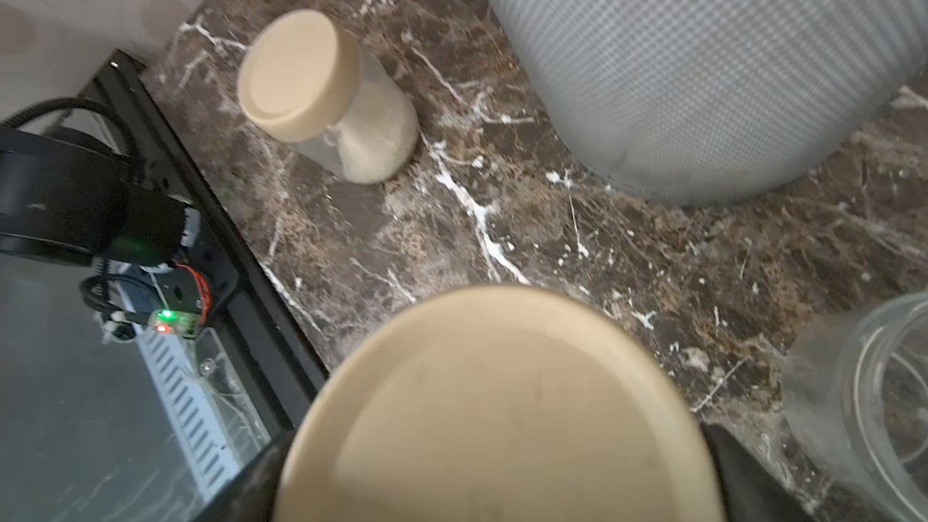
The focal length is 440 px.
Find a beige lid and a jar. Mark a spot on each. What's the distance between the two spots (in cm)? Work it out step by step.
Beige lid: at (501, 460), depth ≈ 7.6 cm
Jar: at (318, 95), depth ≈ 26.9 cm
Offset across the image ≈ 15.4 cm
Depth offset = 26.9 - 7.6 = 19.3 cm
Distance = sqrt(offset across the image^2 + depth offset^2) = sqrt(15.4^2 + 19.3^2) = 24.7 cm
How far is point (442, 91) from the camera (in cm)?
38.0
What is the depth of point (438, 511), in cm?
7.4
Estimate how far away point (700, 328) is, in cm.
26.6
